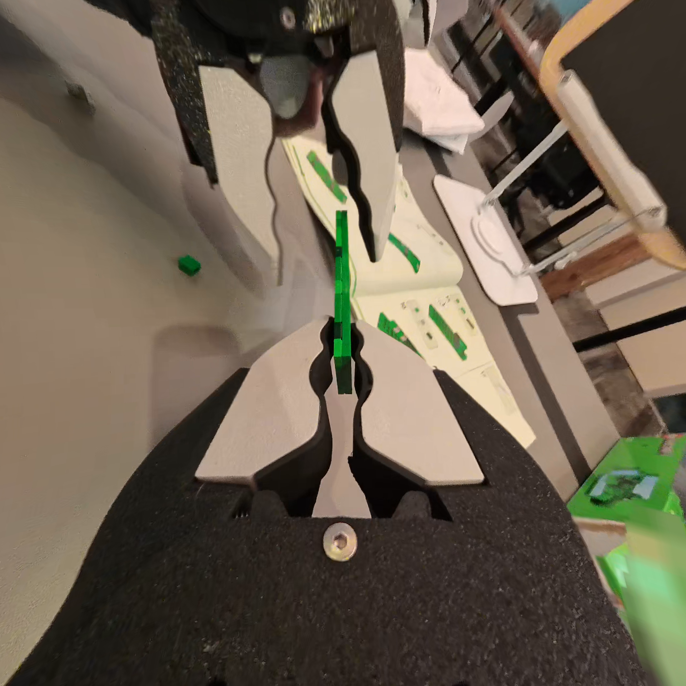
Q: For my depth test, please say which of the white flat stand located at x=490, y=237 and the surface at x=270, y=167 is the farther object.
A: white flat stand located at x=490, y=237
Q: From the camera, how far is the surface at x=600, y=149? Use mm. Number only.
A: 321
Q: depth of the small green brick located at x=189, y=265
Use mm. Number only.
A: 183
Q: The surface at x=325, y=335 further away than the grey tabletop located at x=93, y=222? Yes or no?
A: no
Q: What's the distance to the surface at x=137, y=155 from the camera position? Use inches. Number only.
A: 7.9
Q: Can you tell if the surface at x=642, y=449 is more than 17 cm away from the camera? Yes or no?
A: yes
